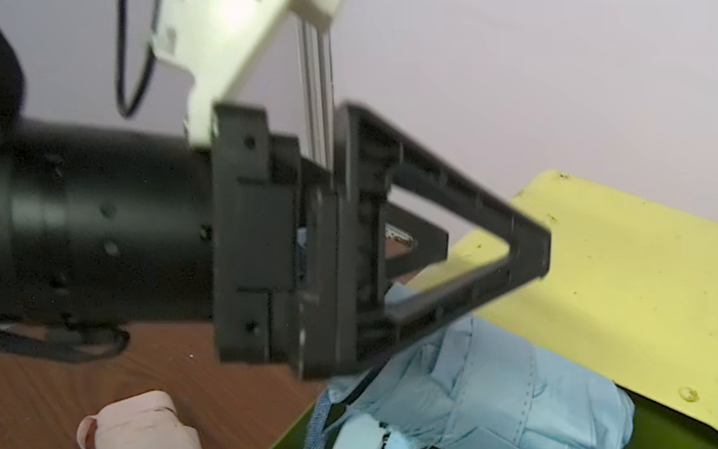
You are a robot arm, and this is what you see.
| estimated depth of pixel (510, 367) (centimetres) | 24.5 |
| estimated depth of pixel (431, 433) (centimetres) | 24.2 |
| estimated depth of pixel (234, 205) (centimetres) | 17.1 |
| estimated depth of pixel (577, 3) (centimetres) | 54.4 |
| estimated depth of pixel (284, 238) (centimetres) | 17.2 |
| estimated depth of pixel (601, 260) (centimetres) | 34.9 |
